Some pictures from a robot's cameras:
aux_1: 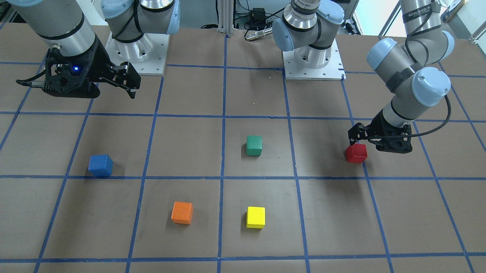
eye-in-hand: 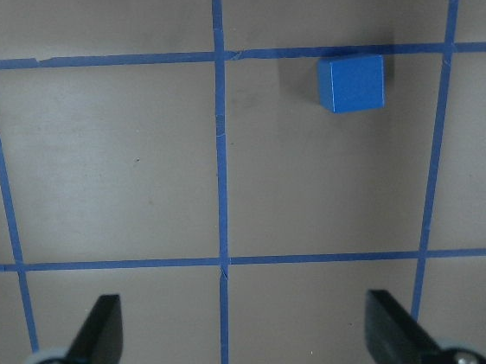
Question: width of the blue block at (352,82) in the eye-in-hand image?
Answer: Maybe 6.5 cm.

